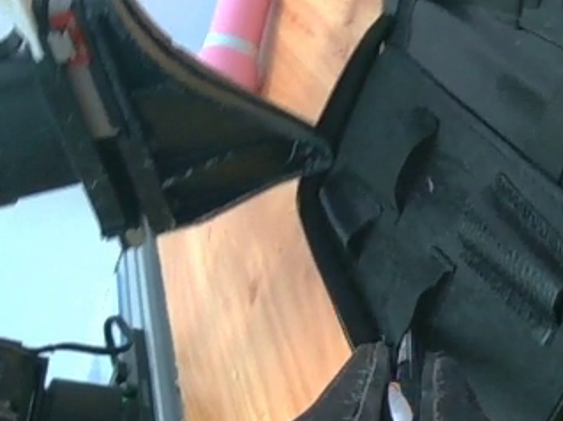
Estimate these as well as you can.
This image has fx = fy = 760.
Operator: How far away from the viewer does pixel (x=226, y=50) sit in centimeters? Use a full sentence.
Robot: From the viewpoint of this photo, pixel (x=226, y=50) is 52.3 centimeters away.
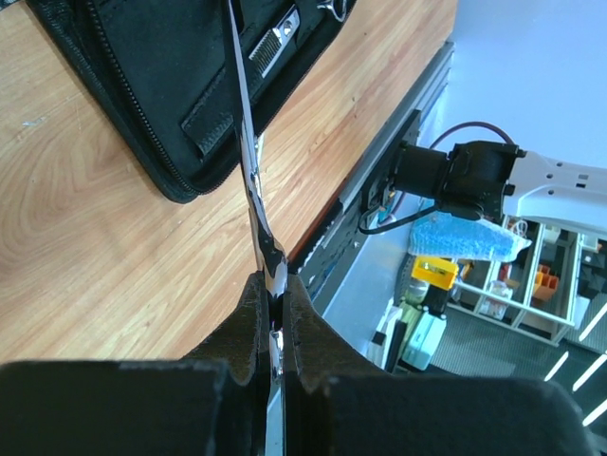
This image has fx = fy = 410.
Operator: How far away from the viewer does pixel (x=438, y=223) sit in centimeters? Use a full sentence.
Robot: From the viewpoint of this photo, pixel (x=438, y=223) is 90.4 centimeters away.
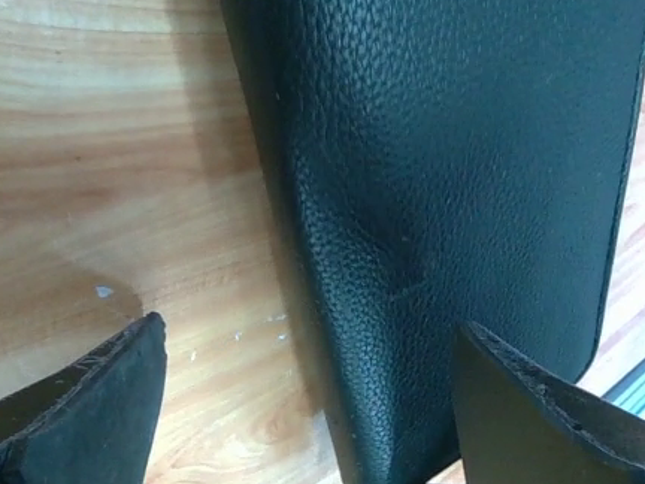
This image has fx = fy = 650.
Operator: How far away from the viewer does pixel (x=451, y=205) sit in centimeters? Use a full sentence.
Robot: From the viewpoint of this photo, pixel (x=451, y=205) is 18.6 centimeters away.
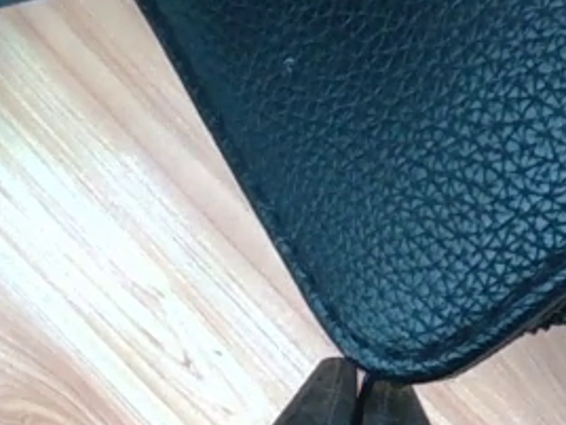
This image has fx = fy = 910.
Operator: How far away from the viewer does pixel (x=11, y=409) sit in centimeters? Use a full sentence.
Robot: From the viewpoint of this photo, pixel (x=11, y=409) is 27.2 centimeters away.
